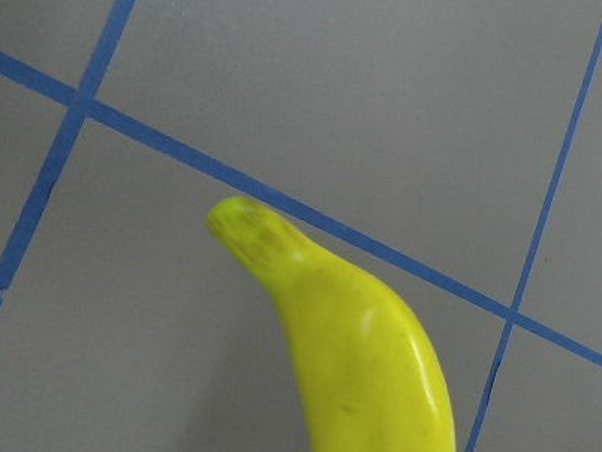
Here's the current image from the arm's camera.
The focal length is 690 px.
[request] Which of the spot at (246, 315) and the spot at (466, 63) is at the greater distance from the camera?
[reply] The spot at (466, 63).
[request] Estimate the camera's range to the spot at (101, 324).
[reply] 37.4 cm.
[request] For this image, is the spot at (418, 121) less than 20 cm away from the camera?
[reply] Nope.
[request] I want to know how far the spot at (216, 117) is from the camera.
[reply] 39.8 cm.
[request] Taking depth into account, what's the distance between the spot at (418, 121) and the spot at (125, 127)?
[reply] 21.8 cm.
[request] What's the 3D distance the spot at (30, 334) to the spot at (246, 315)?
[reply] 12.8 cm.
